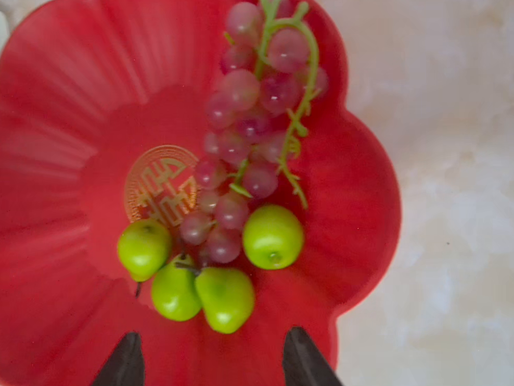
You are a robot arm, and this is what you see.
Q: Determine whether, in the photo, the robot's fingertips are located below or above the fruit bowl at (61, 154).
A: below
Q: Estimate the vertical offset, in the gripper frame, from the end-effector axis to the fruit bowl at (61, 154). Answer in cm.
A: 2.7 cm down
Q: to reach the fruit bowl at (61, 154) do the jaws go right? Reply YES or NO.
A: NO
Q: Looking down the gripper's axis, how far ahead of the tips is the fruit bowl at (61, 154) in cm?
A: 15.8 cm
